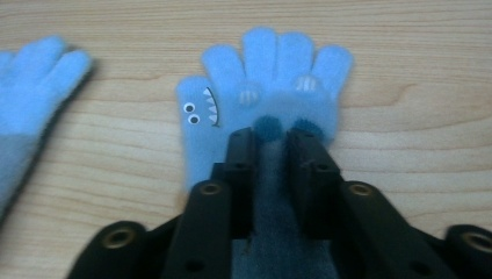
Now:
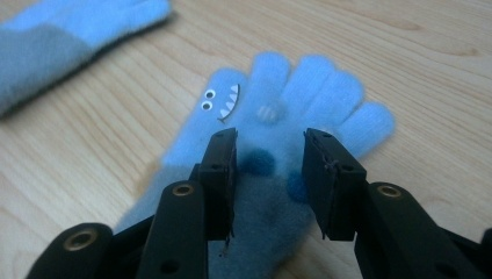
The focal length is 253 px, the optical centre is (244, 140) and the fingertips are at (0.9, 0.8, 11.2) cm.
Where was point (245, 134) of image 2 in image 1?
[242, 124]
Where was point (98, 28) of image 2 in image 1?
[28, 113]
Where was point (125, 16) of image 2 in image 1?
[49, 87]
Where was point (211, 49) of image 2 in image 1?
[154, 73]
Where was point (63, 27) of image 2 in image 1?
out of view
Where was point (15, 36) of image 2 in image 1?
out of view
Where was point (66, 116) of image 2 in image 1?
[53, 216]
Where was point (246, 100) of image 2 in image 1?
[223, 97]
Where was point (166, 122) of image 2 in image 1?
[161, 159]
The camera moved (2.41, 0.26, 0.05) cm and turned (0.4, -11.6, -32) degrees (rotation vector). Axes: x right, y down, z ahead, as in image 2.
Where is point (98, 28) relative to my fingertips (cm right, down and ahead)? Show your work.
Match in image 1: (28, 113)
Lens distortion: small
Corrected for the turn = (28, 113) rotated by (-0.4, 11.6, 32) degrees = (141, 34)
Parallax in x = 141 − 98 = 43 px
Pixels from centre = 141 − 244 = -103 px
Depth = (focal length × move right − pixels from centre × move ahead) / parallax = (253 × 2.41 − (-103) × 0.05) / 43 = (609.73 − (-5.15)) / 43 = 614.88 / 43 = 14.3 cm
Right of the camera ≈ -8.4 cm
Down from the camera ≈ -6.4 cm
From the fingertips = (right, down, depth) − fingertips = (-8.4, -6.4, 14.3) − (0.9, 0.8, 11.2) = (-9.3, -7.2, 3.1) cm
Between the fingers? no
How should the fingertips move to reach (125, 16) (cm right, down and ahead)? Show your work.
Match in image 1: (49, 87)
Lens distortion: small
Corrected for the turn = (49, 87) rotated by (-0.4, 11.6, 32) degrees = (167, 22)
Parallax in x = 167 − 125 = 42 px
Pixels from centre = 167 − 244 = -77 px
Depth = (focal length × move right − pixels from centre × move ahead) / parallax = (253 × 2.41 − (-77) × 0.05) / 42 = (609.73 − (-3.85)) / 42 = 613.58 / 42 = 14.6 cm
Right of the camera = (x − centre x) × depth / focal length = (125 − 244) × 14.6 / 253 = -6.9 cm
Down from the camera = (y − centre y) × depth / focal length = (16 − 140) × 14.6 / 253 = -7.2 cm
From the fingertips = (right, down, depth) − fingertips = (-6.9, -7.2, 14.6) − (0.9, 0.8, 11.2) = (-7.8, -8.0, 3.4) cm
Between the fingers? no
